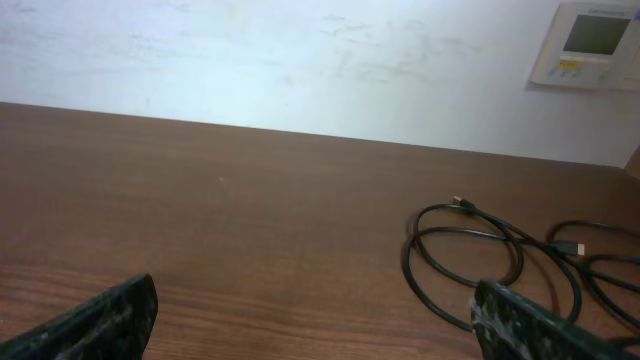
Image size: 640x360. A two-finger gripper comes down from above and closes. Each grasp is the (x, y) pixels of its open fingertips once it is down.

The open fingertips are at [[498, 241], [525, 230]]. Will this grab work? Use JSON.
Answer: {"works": true}

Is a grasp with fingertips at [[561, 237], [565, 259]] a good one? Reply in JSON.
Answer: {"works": false, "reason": "off_balance"}

